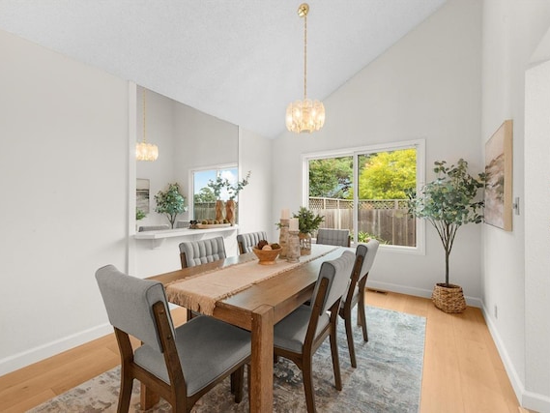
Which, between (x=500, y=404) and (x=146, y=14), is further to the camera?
(x=146, y=14)

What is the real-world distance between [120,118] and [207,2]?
4.41ft

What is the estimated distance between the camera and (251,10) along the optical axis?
2.52 m

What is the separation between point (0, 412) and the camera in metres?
1.63

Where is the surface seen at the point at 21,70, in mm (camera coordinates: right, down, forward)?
(-1921, -1037, 2073)

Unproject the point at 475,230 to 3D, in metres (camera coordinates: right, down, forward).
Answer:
(2.40, 0.29, 3.07)

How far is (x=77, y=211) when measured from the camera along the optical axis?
7.77 feet

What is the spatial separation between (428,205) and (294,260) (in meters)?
1.86

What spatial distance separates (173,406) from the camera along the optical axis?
1117 millimetres

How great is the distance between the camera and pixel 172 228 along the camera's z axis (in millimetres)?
3199

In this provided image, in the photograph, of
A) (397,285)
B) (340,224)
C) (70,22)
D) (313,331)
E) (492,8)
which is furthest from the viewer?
(340,224)

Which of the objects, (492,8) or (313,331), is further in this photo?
(492,8)

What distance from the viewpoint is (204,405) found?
1.61m

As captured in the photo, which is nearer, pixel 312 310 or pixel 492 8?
pixel 312 310

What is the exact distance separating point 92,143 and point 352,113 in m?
3.30

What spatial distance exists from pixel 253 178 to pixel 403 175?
226 cm

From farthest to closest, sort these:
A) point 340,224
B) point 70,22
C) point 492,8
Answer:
point 340,224
point 492,8
point 70,22

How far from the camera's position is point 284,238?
226 centimetres

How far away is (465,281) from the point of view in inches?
123

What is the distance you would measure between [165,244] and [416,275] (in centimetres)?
319

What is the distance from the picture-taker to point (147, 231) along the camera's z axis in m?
2.88

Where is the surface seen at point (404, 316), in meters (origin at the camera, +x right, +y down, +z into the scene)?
(1.42, 1.21, 2.83)

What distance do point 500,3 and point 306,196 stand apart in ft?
10.2
